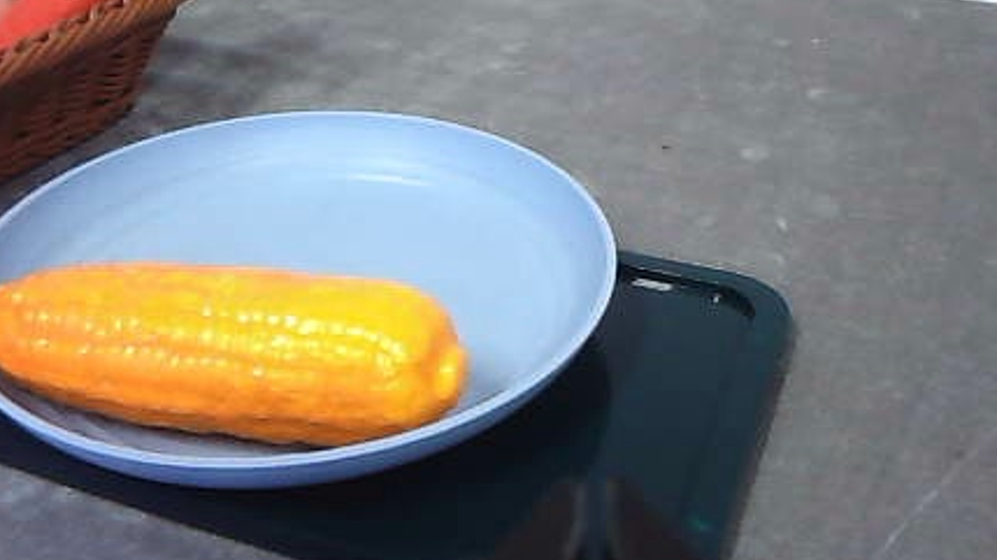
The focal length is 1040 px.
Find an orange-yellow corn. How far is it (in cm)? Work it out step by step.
Pixel: (268, 354)
Opposite edges: (211, 430), (226, 268)
Size in the image = sqrt((226 - 211)^2 + (430 - 268)^2) = 163 px
Real size ≈ 4.4 cm
Distance from the camera = focal length * real size / size in the image = 1040 * 4.4 / 163 = 28.1 cm
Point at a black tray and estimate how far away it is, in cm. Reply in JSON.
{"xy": [658, 405], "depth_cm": 32.2}
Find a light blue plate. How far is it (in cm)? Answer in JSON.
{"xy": [447, 207], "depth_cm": 40.3}
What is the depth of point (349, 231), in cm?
39.1
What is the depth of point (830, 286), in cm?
38.9
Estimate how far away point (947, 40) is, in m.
0.617
